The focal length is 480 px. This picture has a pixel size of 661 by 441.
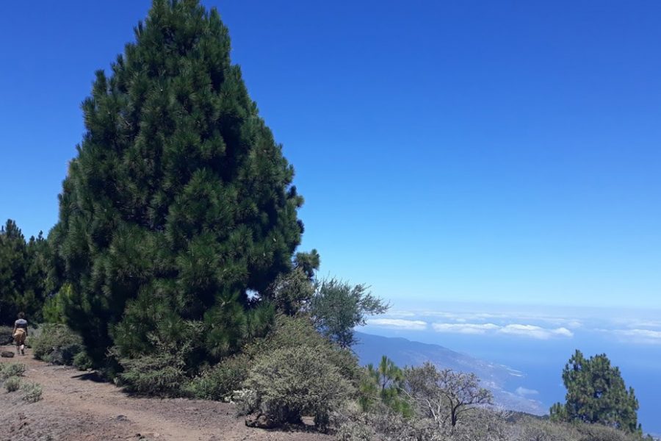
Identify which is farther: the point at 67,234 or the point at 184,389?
the point at 67,234

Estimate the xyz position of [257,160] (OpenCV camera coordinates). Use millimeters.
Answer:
(-1912, -1566, 12523)

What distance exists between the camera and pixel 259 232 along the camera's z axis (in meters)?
12.6

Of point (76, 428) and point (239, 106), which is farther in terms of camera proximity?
point (239, 106)

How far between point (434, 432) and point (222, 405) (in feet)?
16.6

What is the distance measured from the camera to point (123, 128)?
12.4 m

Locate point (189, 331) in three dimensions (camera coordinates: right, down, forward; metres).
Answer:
(-3.25, 2.55, 11.05)

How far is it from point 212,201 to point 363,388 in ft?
18.3

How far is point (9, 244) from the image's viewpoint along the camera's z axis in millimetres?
25297

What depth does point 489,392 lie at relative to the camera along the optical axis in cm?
758

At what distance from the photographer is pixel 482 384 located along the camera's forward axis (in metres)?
8.35

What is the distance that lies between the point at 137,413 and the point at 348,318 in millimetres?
11222

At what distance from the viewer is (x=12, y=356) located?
60.3 ft

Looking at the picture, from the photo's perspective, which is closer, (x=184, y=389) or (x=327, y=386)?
(x=327, y=386)

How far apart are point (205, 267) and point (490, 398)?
21.6 feet

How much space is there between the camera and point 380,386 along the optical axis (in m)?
11.7

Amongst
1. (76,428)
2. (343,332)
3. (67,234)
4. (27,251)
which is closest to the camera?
(76,428)

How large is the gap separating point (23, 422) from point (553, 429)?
13394mm

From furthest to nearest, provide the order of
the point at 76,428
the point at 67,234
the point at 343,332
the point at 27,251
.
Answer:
the point at 27,251 → the point at 343,332 → the point at 67,234 → the point at 76,428

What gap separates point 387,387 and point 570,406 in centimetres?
2713

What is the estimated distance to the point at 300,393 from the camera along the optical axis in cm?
812

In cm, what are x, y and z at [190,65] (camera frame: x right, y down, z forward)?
(-355, -395, 1216)

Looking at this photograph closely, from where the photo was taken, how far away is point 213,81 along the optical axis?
501 inches
